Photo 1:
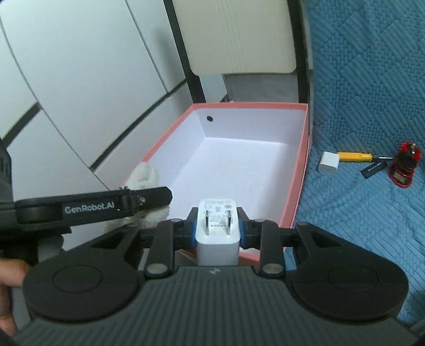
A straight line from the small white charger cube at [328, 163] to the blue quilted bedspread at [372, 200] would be 12.5 cm long.
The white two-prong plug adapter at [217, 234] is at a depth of 9.7 cm.
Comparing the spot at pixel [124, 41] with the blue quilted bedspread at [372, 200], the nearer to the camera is the blue quilted bedspread at [372, 200].
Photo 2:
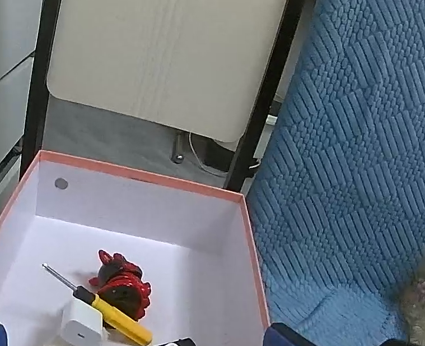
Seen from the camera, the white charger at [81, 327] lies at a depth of 38.7 cm.
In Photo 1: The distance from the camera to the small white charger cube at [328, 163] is 36.7 cm.
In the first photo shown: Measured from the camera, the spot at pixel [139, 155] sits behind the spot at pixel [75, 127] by 19.7 cm.
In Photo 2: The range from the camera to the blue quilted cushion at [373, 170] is 62.3 cm.
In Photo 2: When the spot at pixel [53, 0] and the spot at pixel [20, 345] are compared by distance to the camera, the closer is the spot at pixel [20, 345].
